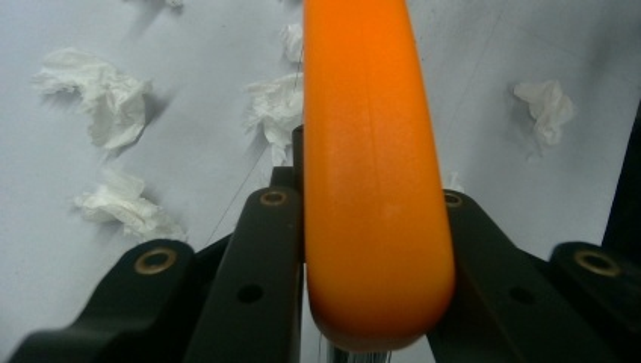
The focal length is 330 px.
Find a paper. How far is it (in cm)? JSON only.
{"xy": [74, 71], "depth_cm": 18.8}
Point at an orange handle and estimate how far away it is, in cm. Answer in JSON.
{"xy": [377, 227], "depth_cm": 6.6}
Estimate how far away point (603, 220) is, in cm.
19.4
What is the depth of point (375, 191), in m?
0.07
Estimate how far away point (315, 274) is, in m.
0.07
